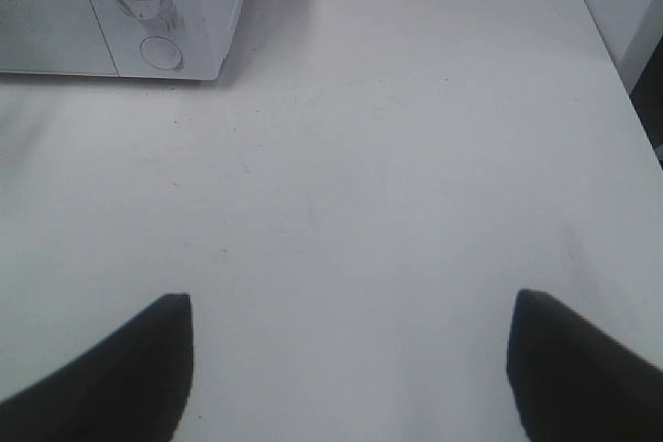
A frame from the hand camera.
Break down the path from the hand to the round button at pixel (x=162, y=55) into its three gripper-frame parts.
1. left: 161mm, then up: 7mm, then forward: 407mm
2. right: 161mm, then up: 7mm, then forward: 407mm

1.

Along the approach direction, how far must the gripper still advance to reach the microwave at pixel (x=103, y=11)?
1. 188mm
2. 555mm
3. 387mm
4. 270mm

3.

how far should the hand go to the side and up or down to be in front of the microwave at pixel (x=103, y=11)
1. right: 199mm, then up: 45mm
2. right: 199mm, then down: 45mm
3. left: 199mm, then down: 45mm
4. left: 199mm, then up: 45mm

4.

